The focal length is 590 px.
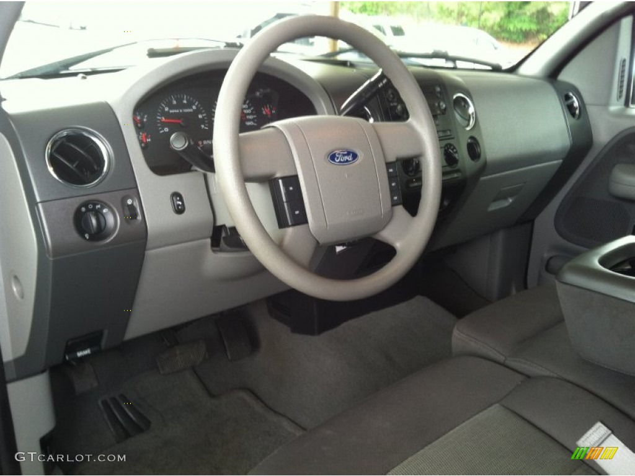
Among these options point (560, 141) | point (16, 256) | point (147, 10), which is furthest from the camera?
point (560, 141)

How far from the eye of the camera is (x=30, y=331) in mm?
1319

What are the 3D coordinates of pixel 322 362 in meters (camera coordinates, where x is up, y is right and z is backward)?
(-0.42, 0.02, -2.01)

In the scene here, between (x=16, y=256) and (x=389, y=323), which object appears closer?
(x=16, y=256)

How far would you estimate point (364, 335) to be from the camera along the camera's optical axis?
6.95ft

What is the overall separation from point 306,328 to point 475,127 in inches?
34.1

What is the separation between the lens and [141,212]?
128 cm

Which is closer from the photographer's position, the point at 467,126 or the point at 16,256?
the point at 16,256

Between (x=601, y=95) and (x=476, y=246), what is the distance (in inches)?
28.5

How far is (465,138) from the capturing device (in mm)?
1825

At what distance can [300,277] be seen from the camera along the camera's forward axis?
1.08m

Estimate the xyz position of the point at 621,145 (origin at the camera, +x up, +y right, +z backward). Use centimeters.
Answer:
(33, 107, -210)

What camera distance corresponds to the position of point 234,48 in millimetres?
1540

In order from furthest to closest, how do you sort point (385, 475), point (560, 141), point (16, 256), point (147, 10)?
point (560, 141)
point (147, 10)
point (16, 256)
point (385, 475)

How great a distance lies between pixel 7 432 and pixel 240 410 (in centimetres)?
72

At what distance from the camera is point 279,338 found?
2072mm

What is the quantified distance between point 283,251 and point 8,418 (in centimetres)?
76

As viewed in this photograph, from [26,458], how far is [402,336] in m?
1.25

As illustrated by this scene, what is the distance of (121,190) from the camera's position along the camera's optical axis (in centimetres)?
125

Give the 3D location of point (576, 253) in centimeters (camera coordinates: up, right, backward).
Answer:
(-6, 97, -222)

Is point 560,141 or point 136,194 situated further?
point 560,141

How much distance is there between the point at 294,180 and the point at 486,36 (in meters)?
1.52

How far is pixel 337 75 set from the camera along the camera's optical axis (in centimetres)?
168
